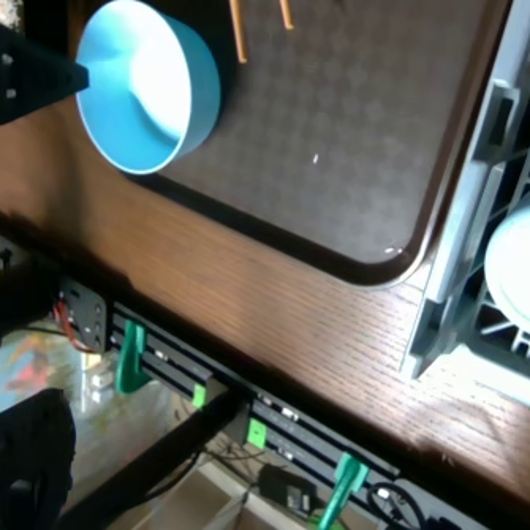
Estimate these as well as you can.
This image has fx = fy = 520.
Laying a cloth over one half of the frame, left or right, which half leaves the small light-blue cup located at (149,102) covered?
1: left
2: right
1
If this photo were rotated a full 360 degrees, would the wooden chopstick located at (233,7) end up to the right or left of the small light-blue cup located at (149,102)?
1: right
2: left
1
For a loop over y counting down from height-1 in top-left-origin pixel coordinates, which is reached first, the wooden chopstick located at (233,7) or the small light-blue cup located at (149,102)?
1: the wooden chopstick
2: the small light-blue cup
2
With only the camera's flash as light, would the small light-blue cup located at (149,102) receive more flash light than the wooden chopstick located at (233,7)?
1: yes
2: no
2
